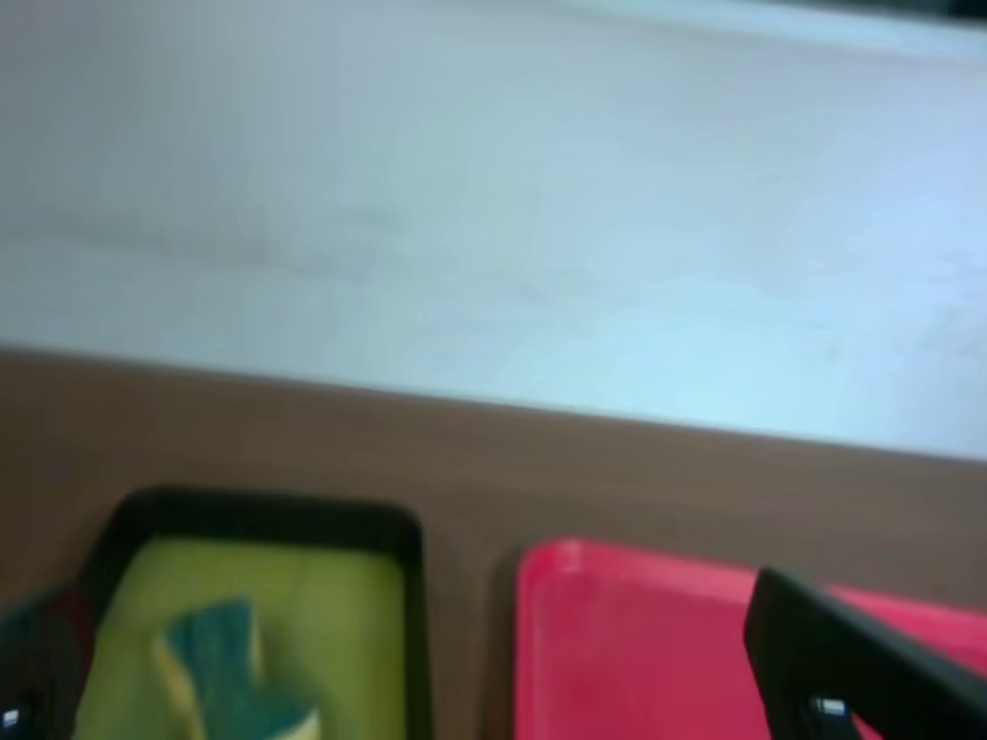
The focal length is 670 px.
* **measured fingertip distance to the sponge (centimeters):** 25.2
